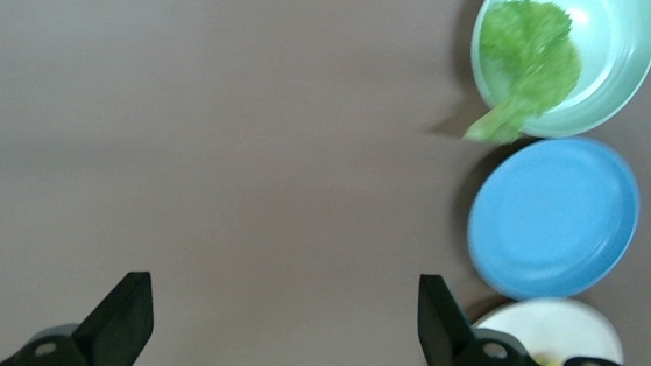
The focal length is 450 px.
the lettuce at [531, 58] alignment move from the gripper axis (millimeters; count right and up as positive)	[241, 108]
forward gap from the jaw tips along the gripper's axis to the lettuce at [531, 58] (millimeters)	323
